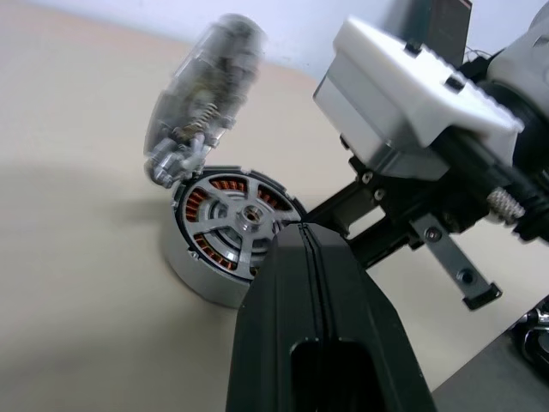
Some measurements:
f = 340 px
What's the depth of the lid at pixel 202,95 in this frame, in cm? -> About 14.0 cm
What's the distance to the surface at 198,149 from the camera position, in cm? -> About 16.8 cm
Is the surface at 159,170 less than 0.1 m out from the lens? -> Nope
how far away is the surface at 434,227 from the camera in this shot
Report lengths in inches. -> About 5.3 in
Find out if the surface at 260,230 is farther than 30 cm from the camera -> Nope
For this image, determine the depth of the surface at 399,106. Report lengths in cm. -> About 9.2 cm
